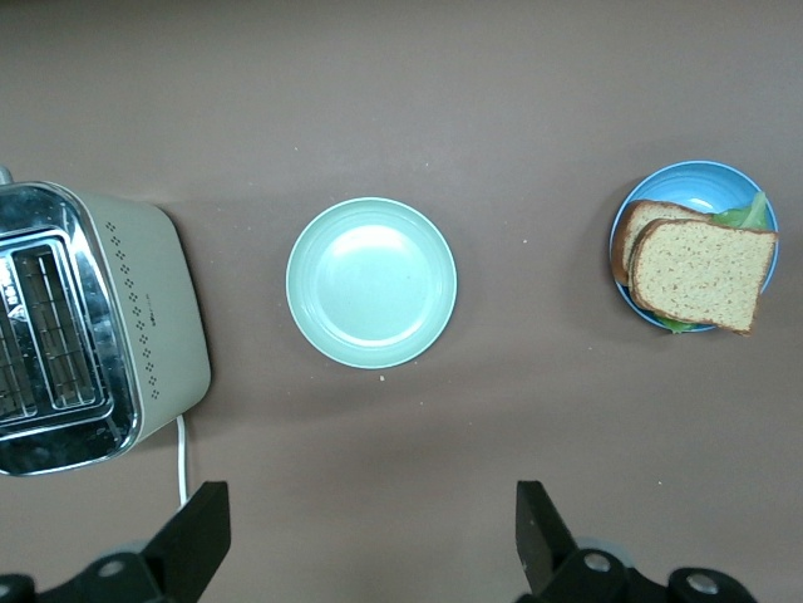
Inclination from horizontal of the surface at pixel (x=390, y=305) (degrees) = 2
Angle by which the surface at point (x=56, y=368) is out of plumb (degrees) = 42
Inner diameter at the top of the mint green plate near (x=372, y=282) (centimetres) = 18.4
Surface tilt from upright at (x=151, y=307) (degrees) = 1
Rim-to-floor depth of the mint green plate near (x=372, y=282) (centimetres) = 1.5
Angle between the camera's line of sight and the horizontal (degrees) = 85
